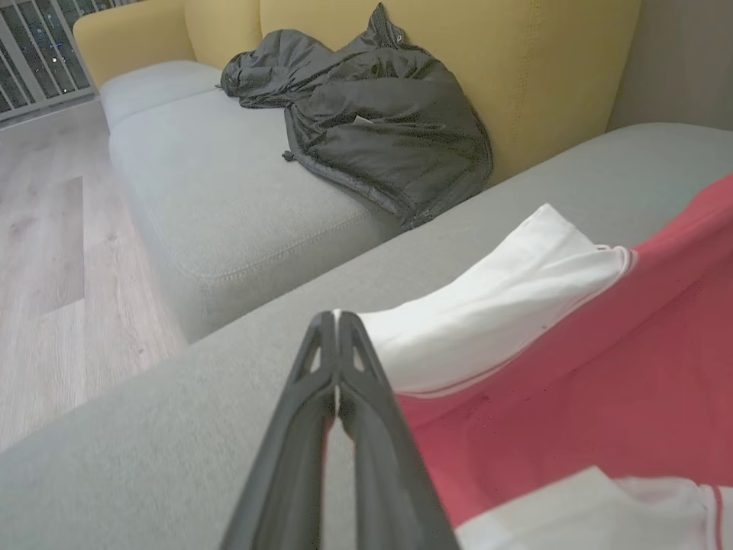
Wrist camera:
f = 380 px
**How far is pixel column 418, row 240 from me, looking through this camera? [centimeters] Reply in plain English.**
The z-distance from the camera to pixel column 418, row 240 is 44.3 centimeters.

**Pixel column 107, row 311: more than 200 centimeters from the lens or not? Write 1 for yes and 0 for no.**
0

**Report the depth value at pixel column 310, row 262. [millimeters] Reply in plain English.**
In camera coordinates, pixel column 310, row 262 has a depth of 528 millimeters.

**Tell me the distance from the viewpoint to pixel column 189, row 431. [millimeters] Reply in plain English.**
Pixel column 189, row 431 appears at a camera distance of 274 millimeters.

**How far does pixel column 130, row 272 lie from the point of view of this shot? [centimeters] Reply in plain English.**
Pixel column 130, row 272 appears at a camera distance of 110.8 centimeters.

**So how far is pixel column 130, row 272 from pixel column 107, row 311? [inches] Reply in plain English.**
The estimated distance from pixel column 107, row 311 to pixel column 130, row 272 is 6.7 inches.

